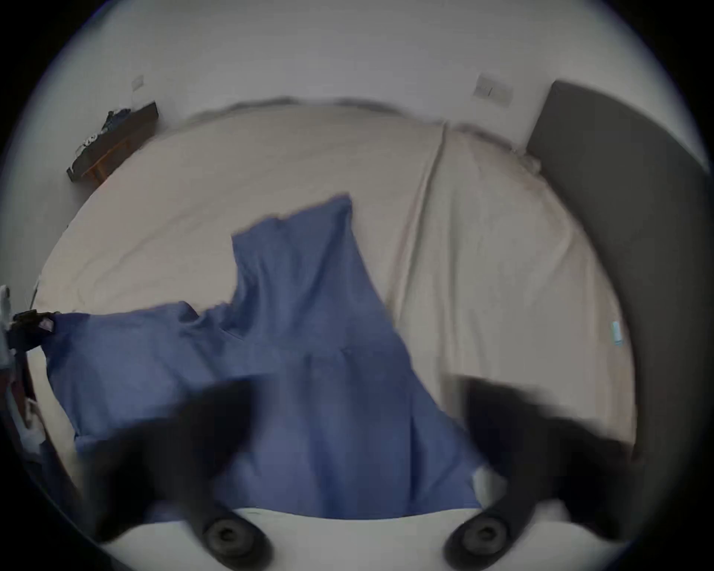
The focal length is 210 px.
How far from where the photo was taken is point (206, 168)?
13.13 inches

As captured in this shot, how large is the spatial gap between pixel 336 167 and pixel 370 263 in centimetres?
22.0

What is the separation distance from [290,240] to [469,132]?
0.92 m

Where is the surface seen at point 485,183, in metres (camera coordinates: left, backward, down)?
(-0.283, -0.374, -0.226)

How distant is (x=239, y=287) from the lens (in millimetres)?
192

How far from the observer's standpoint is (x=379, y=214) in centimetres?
27.0

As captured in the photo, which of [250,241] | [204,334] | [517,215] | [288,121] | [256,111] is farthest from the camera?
[256,111]

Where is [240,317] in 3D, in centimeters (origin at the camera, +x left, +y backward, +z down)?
(11.0, -18.0, 2.9)

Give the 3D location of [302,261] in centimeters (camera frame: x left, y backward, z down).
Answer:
(5.7, -21.6, -2.6)

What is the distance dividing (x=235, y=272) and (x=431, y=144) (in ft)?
1.80

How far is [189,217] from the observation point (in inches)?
9.89

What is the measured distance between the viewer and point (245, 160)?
1.136ft

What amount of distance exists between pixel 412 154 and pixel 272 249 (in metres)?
0.37

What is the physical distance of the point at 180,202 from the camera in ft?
0.89

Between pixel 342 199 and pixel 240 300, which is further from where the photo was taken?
pixel 342 199

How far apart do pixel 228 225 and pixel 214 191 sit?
4.63 inches

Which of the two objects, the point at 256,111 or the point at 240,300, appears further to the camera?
the point at 256,111

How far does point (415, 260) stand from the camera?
9.12 inches

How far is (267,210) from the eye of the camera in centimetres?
26.2

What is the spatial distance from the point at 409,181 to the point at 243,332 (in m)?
0.33

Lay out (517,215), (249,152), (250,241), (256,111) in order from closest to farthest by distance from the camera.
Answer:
1. (250,241)
2. (517,215)
3. (249,152)
4. (256,111)

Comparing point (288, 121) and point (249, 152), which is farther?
point (288, 121)

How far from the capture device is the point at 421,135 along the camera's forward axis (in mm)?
502
